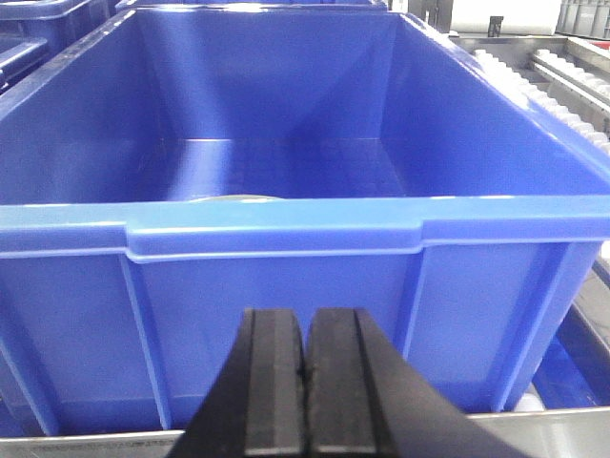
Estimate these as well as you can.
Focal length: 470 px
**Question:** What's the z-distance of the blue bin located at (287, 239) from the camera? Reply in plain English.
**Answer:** Looking through the camera, the blue bin located at (287, 239) is about 0.189 meters away.

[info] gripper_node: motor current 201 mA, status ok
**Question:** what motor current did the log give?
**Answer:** the log gave a motor current of 201 mA.

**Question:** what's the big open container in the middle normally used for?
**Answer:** holding or storing items

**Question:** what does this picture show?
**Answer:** a big open blue bin seen from a wrist camera, with dark gripper fingers at the bottom and other equipment in the background.

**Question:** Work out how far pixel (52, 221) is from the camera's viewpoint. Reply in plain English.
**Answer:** The camera is separated from pixel (52, 221) by 0.191 meters.

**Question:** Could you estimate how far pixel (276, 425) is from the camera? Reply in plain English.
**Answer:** In camera coordinates, pixel (276, 425) has a depth of 0.070 meters.

